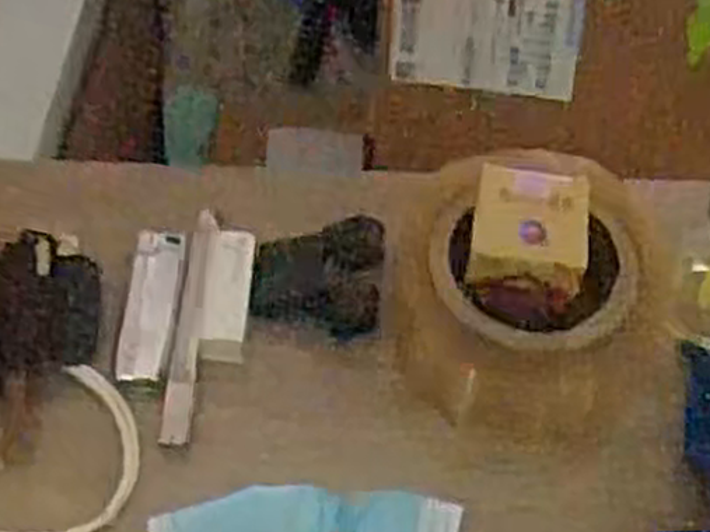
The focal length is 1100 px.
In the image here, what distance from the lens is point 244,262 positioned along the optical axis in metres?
0.51

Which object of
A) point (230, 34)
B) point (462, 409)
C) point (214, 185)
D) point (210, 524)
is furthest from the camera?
point (230, 34)

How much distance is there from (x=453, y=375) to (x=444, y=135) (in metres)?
0.34

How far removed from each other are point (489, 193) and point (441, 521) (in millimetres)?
136

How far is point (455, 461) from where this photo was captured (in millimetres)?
483

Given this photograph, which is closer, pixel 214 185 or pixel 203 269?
pixel 203 269

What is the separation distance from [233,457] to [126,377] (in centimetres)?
5.8

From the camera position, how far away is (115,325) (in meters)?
0.51

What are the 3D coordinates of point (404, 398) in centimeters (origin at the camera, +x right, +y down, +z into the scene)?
(2.2, 5.9, 49.5)

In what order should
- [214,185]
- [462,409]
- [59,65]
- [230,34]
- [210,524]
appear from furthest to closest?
[230,34] > [59,65] > [214,185] > [462,409] > [210,524]

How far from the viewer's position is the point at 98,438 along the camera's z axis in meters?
0.48

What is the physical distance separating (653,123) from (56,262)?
17.11 inches

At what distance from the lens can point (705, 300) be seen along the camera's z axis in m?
0.51

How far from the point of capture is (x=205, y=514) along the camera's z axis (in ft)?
1.44

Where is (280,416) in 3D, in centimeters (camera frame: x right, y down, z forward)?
(-3.3, 6.7, 49.6)

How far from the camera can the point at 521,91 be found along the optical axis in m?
0.77

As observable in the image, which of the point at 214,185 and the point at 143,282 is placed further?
the point at 214,185

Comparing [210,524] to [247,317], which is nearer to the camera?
[210,524]

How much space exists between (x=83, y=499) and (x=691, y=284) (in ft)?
0.95

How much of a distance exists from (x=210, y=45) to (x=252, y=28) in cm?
4.9

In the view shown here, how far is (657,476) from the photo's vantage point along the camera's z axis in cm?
48.0

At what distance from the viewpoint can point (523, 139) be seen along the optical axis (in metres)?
0.78

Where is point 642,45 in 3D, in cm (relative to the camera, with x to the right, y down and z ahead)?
(19.4, -14.9, 73.5)
